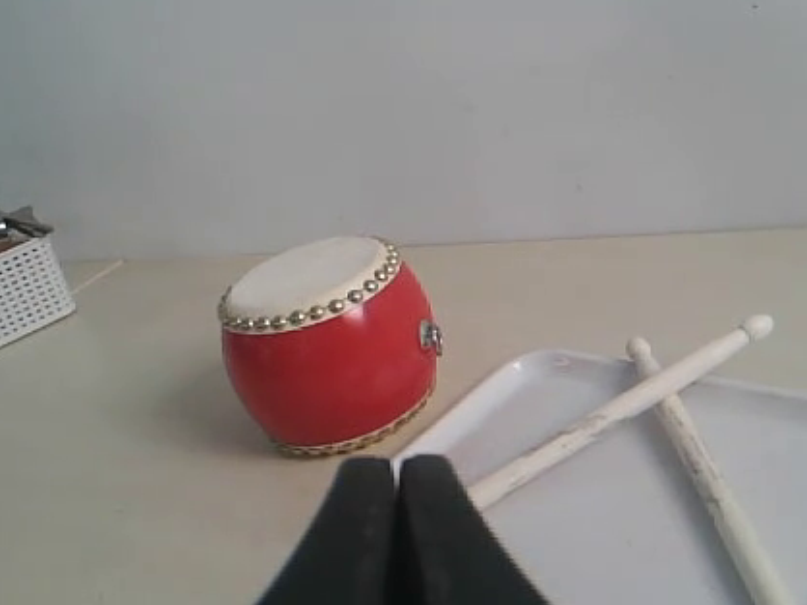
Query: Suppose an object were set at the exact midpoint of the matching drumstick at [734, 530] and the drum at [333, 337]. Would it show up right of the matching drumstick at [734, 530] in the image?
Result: no
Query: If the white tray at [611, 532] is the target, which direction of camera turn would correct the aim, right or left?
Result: right
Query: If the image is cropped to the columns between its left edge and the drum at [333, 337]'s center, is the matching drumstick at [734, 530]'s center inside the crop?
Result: no
